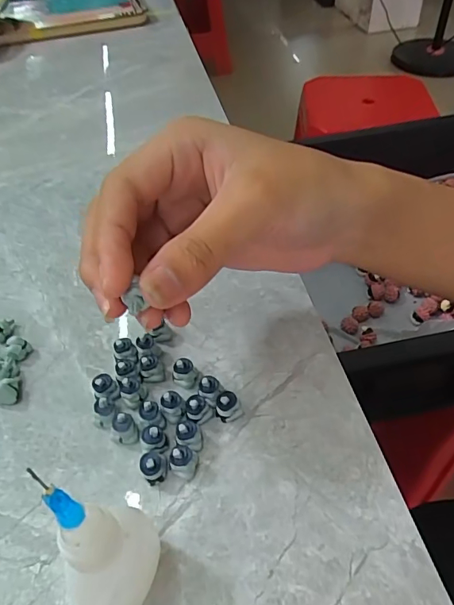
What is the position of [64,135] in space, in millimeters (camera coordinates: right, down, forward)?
(-145, -149, 405)

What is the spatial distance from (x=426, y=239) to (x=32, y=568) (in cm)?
22.2

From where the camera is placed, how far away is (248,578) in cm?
16.9

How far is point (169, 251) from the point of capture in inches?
6.44

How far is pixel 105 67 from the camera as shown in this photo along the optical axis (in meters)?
0.499

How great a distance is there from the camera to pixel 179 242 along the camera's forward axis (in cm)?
16.4

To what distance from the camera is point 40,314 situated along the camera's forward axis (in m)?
0.262

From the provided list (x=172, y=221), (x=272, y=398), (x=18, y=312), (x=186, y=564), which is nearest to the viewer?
(x=186, y=564)

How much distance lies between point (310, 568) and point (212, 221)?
0.441ft

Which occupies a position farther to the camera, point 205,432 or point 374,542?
point 205,432

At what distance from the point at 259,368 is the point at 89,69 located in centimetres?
42.8

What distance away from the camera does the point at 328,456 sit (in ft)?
0.652

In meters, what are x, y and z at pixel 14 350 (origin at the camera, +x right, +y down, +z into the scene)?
(-0.109, 0.025, 0.234)

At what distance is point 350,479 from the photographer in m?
0.192

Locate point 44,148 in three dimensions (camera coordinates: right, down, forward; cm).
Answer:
(-15.7, -13.3, 39.1)

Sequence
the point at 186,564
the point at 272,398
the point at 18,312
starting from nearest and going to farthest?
the point at 186,564 < the point at 272,398 < the point at 18,312

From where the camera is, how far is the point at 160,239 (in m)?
0.200

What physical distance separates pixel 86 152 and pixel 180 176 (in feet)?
0.780

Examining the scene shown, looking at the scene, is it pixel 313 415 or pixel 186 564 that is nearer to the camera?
pixel 186 564

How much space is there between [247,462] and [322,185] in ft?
0.396

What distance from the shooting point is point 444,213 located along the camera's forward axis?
8.90 inches

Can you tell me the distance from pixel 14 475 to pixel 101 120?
318mm

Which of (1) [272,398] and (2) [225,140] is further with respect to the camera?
(1) [272,398]
